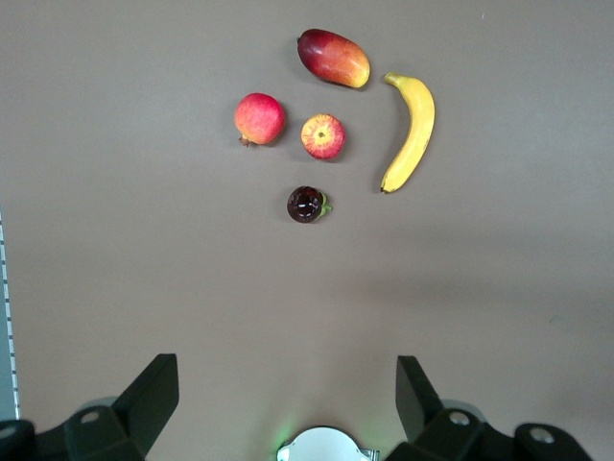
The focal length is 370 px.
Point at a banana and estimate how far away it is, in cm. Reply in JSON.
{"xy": [416, 95], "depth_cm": 57.4}
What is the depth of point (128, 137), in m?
0.662
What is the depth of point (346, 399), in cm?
72.2
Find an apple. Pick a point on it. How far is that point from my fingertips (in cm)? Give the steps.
Where the fingertips would meet: at (286, 375), depth: about 16.4 cm
Apple: at (322, 133), depth: about 57.3 cm
Ahead = object depth - fingertip depth = 57.3 - 16.4 = 40.9 cm
Right of the fingertips: about 3.0 cm
Down from the fingertips: about -21.7 cm
Total distance = sqrt(ahead^2 + right^2 + down^2) = sqrt(40.9^2 + 3.0^2 + (-21.7)^2) = 46.4 cm
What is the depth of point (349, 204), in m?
0.652
